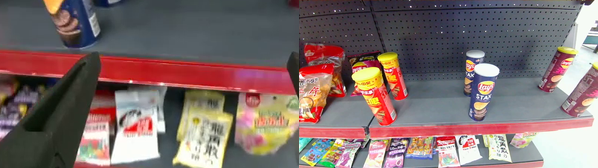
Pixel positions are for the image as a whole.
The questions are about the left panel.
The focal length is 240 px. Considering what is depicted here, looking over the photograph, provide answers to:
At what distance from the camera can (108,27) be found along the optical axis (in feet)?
1.449

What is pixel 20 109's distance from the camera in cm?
89.5

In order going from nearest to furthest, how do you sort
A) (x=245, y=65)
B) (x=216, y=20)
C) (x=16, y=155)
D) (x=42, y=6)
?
(x=16, y=155), (x=245, y=65), (x=216, y=20), (x=42, y=6)

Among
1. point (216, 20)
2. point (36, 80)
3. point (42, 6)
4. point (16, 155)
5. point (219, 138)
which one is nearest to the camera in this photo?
point (16, 155)

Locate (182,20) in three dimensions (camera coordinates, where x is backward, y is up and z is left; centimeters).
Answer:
(-43.6, 11.4, -6.1)

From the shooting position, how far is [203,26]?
414mm

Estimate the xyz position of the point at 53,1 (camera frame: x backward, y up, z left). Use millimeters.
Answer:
(-334, 109, 124)

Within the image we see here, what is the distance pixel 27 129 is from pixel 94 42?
333 mm

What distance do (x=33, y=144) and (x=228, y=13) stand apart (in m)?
0.425

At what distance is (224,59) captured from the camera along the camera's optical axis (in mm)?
345

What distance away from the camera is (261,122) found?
60.1 centimetres

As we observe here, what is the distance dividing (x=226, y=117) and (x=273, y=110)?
0.194m

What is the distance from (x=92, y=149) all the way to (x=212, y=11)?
52.3 cm

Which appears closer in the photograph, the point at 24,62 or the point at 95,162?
the point at 24,62

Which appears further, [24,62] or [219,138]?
[219,138]

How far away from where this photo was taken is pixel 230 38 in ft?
1.253

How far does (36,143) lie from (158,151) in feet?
2.192

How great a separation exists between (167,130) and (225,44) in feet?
1.475

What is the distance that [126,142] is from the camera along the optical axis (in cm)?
73.6

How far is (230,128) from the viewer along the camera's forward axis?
2.402ft

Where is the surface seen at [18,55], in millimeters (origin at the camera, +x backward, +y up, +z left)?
(-422, 47, 210)

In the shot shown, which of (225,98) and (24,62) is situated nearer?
(24,62)

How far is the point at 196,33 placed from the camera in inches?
15.79
